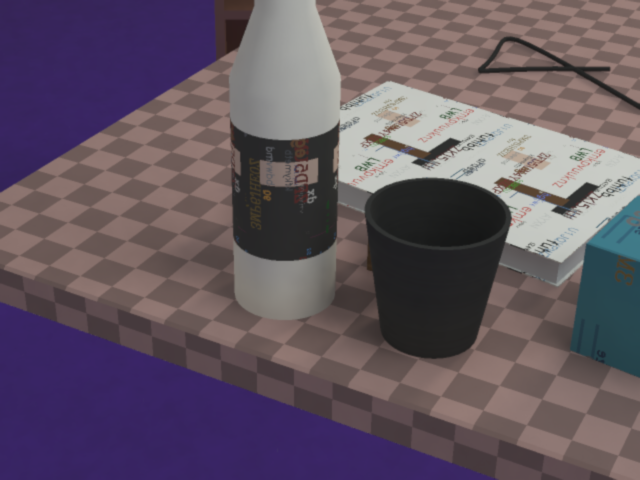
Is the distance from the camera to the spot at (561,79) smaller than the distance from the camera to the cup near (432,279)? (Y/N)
N
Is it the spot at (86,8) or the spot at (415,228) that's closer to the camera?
the spot at (415,228)
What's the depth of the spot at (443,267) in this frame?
roughly 604 millimeters
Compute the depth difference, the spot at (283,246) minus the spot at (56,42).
roughly -2839 millimeters
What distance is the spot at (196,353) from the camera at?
roughly 672 millimeters
